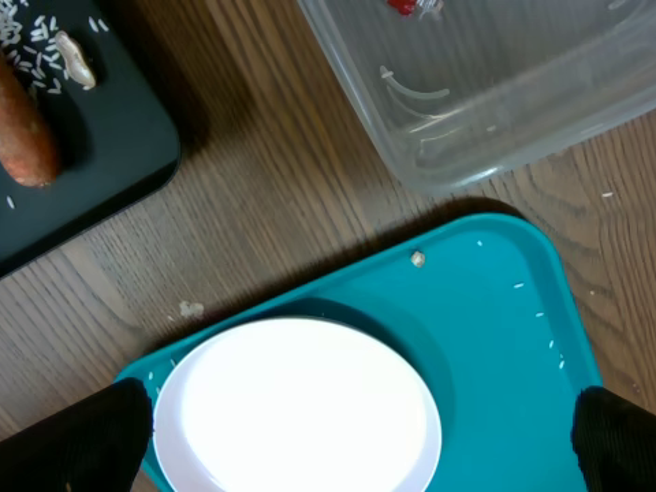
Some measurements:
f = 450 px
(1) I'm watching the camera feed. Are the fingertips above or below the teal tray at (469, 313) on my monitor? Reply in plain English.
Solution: In the image, the fingertips are below the teal tray at (469, 313).
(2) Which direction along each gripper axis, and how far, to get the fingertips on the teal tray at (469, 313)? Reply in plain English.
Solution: In the end effector's own frame, reaching the teal tray at (469, 313) takes a move of 0.067 meters right, 0.090 meters down and 0.165 meters forward.
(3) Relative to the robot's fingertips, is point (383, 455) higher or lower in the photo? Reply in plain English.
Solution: In the photo, point (383, 455) appears lower than the robot's fingertips.
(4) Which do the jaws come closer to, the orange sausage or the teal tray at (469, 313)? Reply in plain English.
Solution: Considering the orange sausage and the teal tray at (469, 313), the one nearest the gripper tips turns out to be the teal tray.
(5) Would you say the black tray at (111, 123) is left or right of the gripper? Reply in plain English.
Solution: Aligning the TCP with the black tray at (111, 123) requires a shift to the left.
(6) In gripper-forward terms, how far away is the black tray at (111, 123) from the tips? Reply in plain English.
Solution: For the fingertips to be even with the black tray at (111, 123), the arm must advance 0.173 meters.
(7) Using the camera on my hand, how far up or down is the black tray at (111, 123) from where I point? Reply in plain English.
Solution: To line the gripper up with the black tray at (111, 123) in its own frame, it must move 0.027 meters up.
